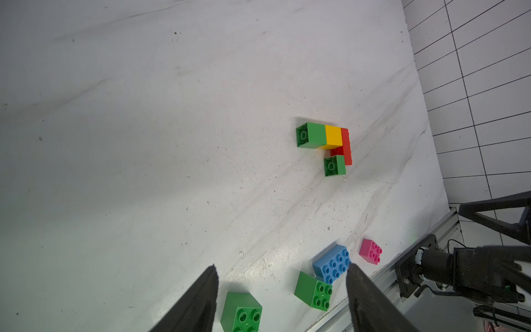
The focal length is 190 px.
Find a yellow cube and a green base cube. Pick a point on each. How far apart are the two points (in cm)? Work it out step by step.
Yellow cube: pixel (334, 141), depth ≈ 32.0 cm
Green base cube: pixel (334, 163), depth ≈ 32.5 cm
Difference in the image plane ≈ 3.5 cm
Depth difference = 32.5 − 32.0 = 0.5 cm
Straight-line distance = √(difference in the image plane² + depth difference²) = √(3.5² + 0.5²) = 3.5 cm
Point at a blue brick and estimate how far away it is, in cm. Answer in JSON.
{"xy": [330, 265], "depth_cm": 29.4}
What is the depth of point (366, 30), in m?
0.482
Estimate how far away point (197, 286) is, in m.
0.076
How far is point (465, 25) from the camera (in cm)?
51.8
